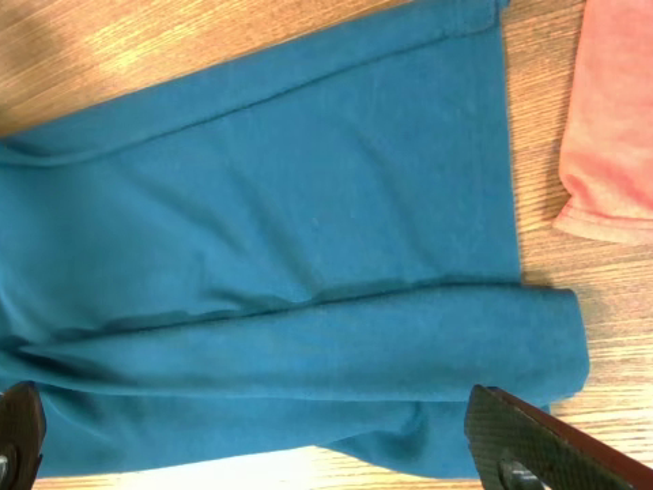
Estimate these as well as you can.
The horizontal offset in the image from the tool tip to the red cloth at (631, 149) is 8 inches right.
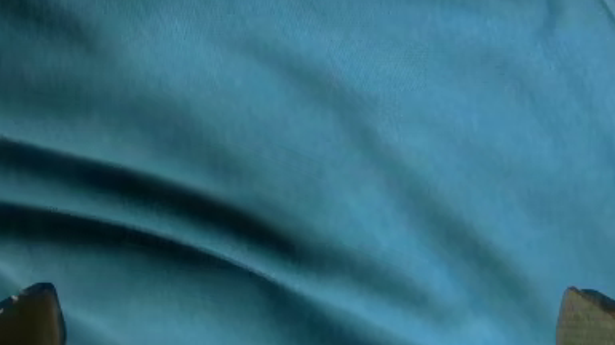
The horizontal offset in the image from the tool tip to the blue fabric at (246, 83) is 1 inch left.
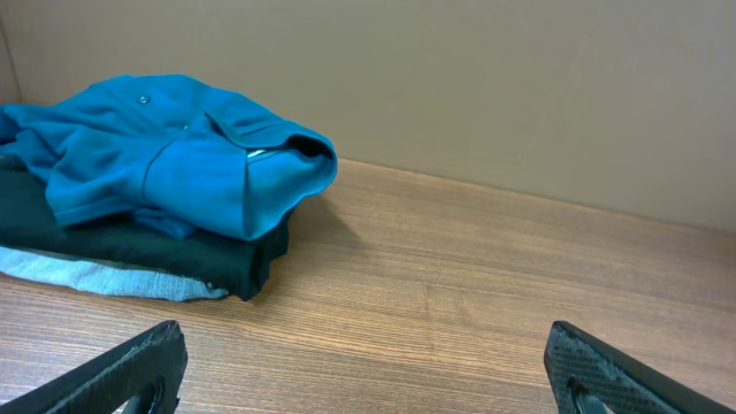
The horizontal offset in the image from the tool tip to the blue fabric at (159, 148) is 7 inches left.
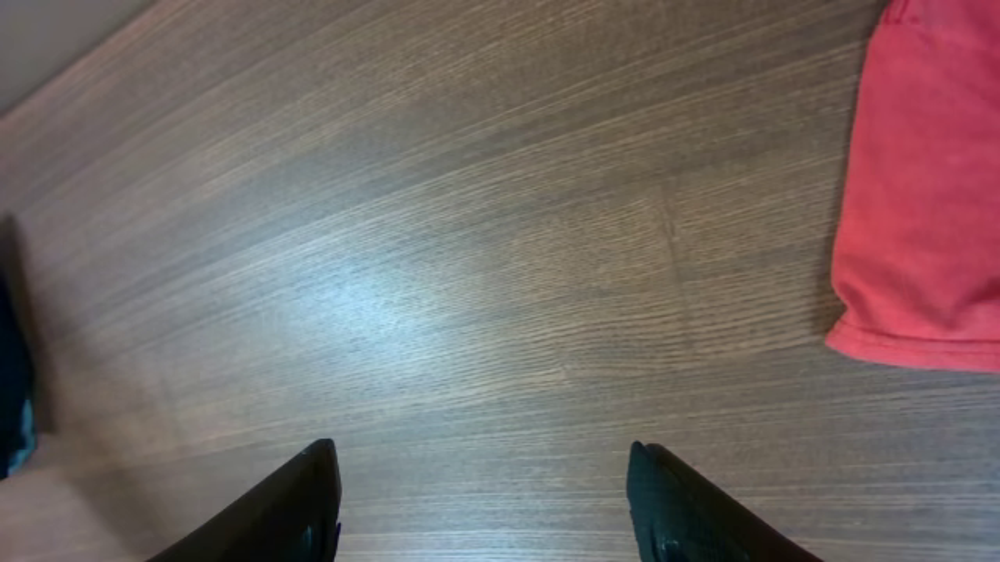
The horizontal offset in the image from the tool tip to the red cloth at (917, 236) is 8 inches right.
